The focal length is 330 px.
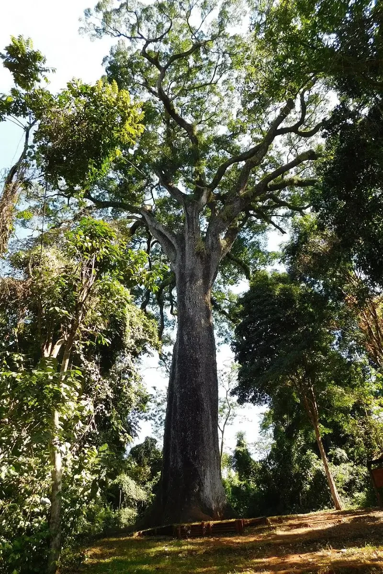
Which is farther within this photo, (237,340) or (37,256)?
(237,340)

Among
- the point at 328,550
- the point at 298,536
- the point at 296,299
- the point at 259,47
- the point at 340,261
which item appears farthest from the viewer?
the point at 296,299

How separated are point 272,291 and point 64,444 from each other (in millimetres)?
8658

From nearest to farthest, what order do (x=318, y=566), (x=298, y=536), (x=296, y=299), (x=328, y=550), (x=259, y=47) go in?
(x=318, y=566)
(x=328, y=550)
(x=298, y=536)
(x=259, y=47)
(x=296, y=299)

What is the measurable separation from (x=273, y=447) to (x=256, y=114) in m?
11.3

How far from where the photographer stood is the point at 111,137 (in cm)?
454

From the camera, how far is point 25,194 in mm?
5672

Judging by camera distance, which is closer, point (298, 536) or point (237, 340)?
point (298, 536)

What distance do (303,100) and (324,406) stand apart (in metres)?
9.20

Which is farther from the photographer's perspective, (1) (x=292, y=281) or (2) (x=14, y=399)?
(1) (x=292, y=281)

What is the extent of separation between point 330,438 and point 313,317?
8772 millimetres

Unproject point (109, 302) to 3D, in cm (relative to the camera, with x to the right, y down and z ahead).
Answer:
(-103, 19, 420)

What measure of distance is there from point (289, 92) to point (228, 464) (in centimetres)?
2162

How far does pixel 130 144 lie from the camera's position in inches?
206

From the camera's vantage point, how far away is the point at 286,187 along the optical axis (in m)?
12.8

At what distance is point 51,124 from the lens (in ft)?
13.8

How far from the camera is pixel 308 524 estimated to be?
202 inches

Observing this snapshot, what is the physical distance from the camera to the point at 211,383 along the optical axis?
746 cm

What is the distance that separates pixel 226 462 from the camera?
73.4 feet

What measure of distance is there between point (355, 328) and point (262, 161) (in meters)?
6.58

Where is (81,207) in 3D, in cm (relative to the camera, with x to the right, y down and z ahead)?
(-178, -128, 536)

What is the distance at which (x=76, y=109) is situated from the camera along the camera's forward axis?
171 inches

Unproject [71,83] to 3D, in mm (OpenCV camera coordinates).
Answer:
(-1566, -2654, 4340)
